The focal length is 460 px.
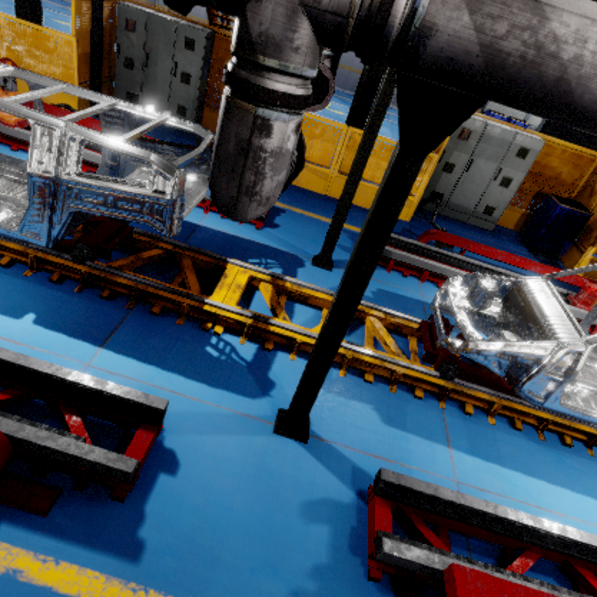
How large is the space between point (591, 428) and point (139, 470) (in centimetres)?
547

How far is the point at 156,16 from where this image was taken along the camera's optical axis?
1093cm

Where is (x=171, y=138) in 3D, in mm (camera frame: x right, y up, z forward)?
(-3092, 3746, 11339)

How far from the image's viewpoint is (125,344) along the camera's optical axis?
494 cm

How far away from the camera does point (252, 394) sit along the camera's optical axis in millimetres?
4873

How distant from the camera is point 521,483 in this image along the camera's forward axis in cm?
496

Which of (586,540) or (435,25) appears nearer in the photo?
(435,25)

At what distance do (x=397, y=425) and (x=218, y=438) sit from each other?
2.10 metres

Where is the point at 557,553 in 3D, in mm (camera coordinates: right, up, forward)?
(2321, -2307, 4037)

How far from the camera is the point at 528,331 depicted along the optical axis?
18.8 ft

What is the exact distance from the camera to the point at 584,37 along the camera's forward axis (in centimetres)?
238

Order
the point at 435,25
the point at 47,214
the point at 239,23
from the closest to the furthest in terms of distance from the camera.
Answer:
the point at 435,25 → the point at 239,23 → the point at 47,214

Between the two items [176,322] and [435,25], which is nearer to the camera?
[435,25]

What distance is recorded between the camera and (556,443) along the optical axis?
5.75 meters

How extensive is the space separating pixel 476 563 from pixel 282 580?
1584 mm

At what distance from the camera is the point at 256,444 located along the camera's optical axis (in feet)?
14.1

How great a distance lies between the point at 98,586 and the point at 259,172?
2942 millimetres

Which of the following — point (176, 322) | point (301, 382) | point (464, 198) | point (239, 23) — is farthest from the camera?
point (464, 198)

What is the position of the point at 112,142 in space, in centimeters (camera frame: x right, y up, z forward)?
(-187, 152, 468)

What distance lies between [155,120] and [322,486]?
15.1 ft

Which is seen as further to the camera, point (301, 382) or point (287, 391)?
point (287, 391)

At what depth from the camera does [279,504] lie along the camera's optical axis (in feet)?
12.5

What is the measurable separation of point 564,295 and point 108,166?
27.6 ft
